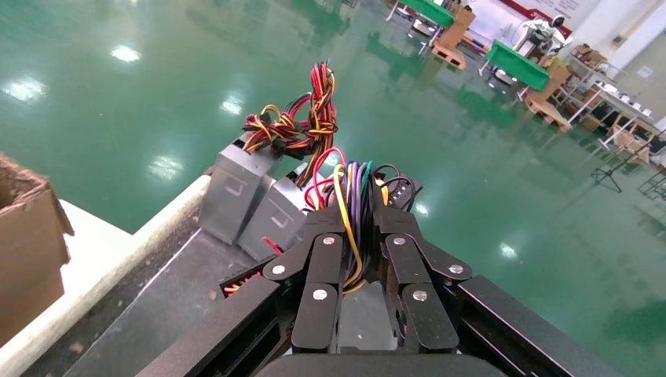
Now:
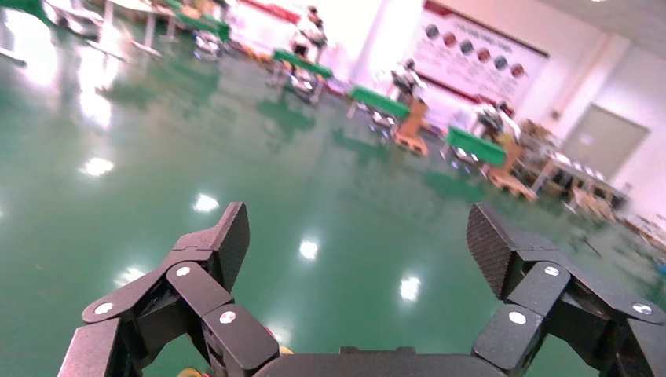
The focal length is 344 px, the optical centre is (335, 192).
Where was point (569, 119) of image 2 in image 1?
[631, 47]
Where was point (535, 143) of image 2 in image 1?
[585, 70]
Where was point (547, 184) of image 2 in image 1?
[585, 116]
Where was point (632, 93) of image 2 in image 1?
out of view
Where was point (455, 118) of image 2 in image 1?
[502, 33]
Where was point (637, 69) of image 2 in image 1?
out of view
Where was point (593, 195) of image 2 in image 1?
[633, 133]
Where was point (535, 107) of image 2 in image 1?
[596, 29]
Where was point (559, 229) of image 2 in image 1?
[586, 164]
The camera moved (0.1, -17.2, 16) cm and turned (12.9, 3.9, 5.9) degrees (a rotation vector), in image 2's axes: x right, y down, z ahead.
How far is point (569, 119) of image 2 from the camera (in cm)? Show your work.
In image 1: (631, 47)
Lens distortion: small
Corrected for the turn = (631, 47) rotated by (-12.9, -3.9, -5.9) degrees = (563, 112)
Shift in y = 112 - 119 = -7 px, too small to triangulate
Depth by eye ≈ 551.1 cm
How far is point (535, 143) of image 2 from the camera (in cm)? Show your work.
In image 1: (585, 70)
Lens distortion: small
Corrected for the turn = (585, 70) rotated by (-12.9, -3.9, -5.9) degrees = (530, 134)
Shift in y = 134 - 143 = -9 px, too small to triangulate
Depth by eye ≈ 532.3 cm
